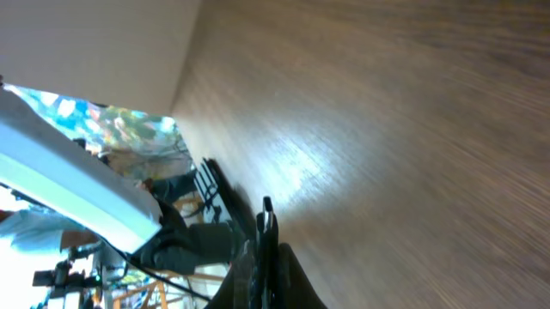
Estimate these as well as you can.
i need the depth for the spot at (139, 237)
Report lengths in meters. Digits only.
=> 0.315
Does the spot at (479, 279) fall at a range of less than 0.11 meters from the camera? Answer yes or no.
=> No
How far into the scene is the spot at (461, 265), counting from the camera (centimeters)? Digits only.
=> 21.0
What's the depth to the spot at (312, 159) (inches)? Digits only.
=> 13.7
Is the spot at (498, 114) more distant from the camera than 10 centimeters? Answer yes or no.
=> Yes
